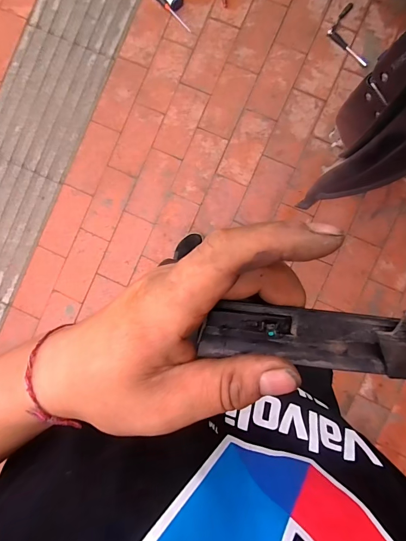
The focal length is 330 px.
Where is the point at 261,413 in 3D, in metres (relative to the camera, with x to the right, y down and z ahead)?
(0.044, 0.106, 0.246)

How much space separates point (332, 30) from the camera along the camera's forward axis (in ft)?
4.182

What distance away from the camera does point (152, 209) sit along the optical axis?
1.412 meters

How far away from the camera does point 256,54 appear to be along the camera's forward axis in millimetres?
1335

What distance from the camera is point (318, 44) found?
129.1 cm

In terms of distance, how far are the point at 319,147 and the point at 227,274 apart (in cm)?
138.9

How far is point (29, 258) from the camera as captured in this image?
1.476m

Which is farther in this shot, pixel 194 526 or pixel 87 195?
pixel 87 195

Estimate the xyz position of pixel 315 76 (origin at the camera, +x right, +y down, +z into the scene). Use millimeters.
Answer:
(469, -811, 1306)

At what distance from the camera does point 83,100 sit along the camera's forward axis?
4.642ft

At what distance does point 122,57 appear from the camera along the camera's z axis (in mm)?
1387

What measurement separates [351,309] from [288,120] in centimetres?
82.8

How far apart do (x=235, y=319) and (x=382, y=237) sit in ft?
4.516

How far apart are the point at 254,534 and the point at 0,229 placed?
1636mm

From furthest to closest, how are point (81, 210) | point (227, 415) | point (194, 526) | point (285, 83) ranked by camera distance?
point (81, 210) > point (285, 83) > point (227, 415) > point (194, 526)

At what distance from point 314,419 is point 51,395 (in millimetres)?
193

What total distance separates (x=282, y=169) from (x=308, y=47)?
20.40 inches

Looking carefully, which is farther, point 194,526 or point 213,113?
point 213,113

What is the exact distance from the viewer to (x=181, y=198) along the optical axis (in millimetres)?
1389

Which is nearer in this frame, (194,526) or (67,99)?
(194,526)

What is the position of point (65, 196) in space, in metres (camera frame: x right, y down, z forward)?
(-0.608, -0.330, 1.442)

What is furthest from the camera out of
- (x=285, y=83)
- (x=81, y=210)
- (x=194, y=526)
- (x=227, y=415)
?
(x=81, y=210)

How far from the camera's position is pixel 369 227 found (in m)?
1.320
